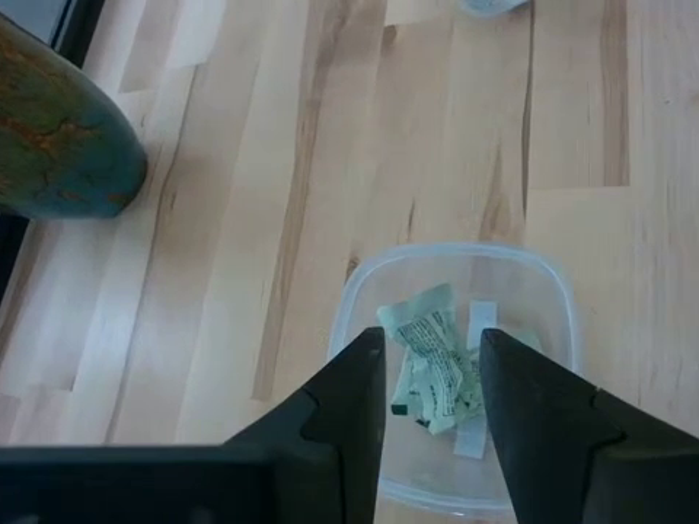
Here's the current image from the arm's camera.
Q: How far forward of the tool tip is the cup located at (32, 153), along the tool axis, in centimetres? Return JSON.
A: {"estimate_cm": 14.6}
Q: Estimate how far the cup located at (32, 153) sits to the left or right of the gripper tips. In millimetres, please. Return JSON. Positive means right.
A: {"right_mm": -193}
